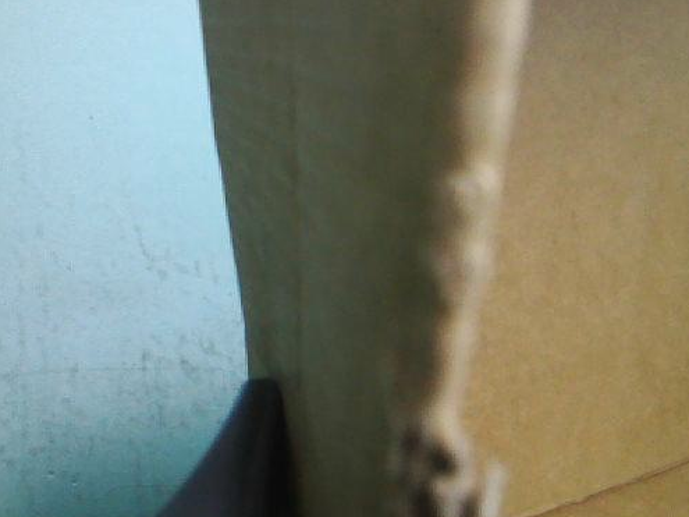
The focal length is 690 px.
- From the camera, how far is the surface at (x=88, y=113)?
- About 39.4 cm.
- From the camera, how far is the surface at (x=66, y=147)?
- About 37.5 cm.
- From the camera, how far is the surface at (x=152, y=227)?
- About 37.7 cm.
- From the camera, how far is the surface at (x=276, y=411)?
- About 10.3 cm.
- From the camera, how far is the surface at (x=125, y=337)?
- About 33.8 cm.
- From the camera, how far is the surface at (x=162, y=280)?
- About 36.3 cm.
